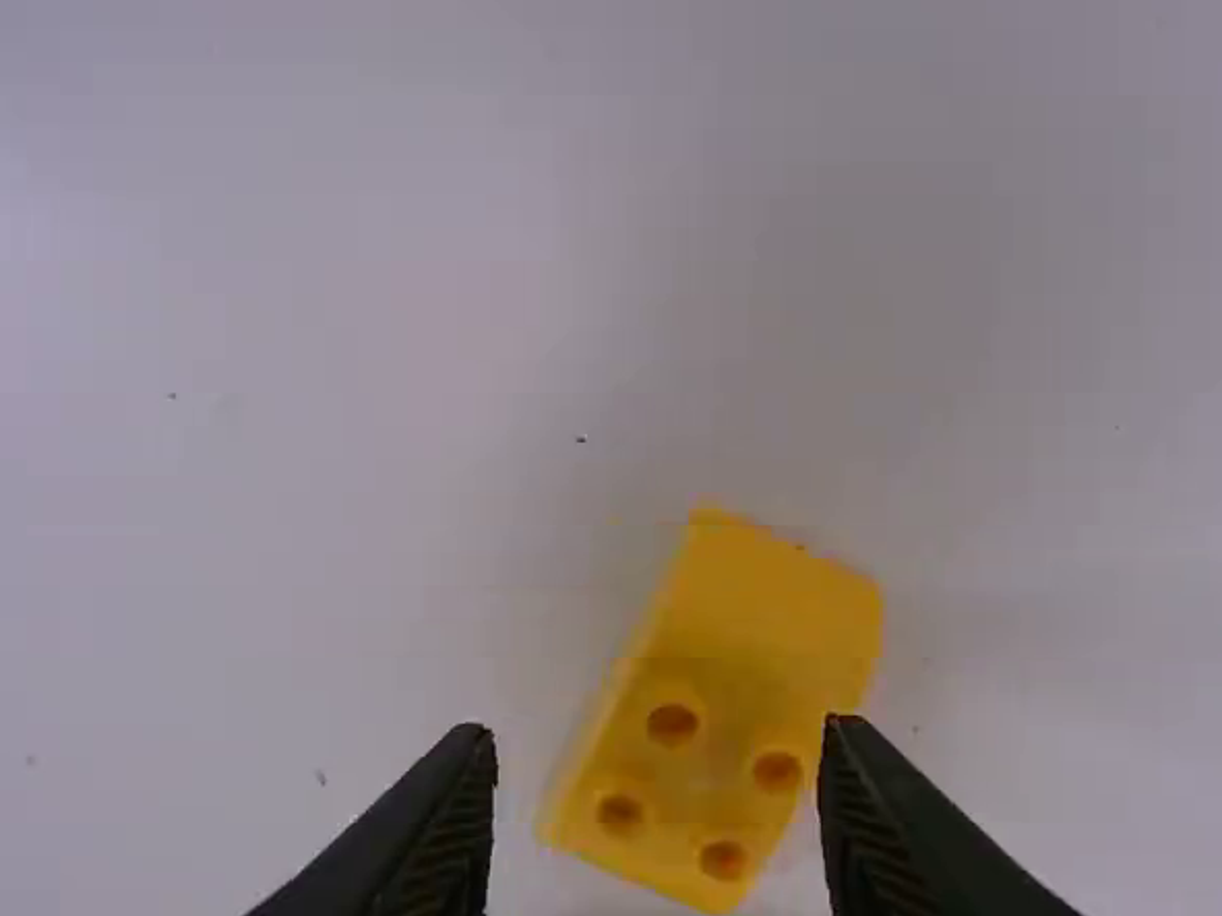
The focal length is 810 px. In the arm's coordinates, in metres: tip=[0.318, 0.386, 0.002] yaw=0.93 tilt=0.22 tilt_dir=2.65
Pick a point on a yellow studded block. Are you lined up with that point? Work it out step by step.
Yellow studded block: pixel (712, 716)
Spot straight below the gripper: (668, 694)
Offset right in the picture ≈ 0.006 m
Offset up in the picture ≈ -0.003 m
Picture right, in the arm's axes = (cos(yaw), sin(yaw)) = (cos(0.93), sin(0.93)) = (0.598, 0.802)
Picture up, in the arm's axes = (-sin(yaw), cos(yaw)) = (-0.802, 0.598)
Move = offset right × picture right + offset up × picture up = 0.006 × (0.598, 0.802) + (-0.003) × (-0.802, 0.598) = (0.006, 0.003) m
Goal = tip + move = (0.318, 0.386) + (0.006, 0.003) = (0.324, 0.389) m
Distance to move = √(0.006² + 0.003²) = 0.007 m
Lined up (within 0.02 m)? 0.007 < 0.02, so yes
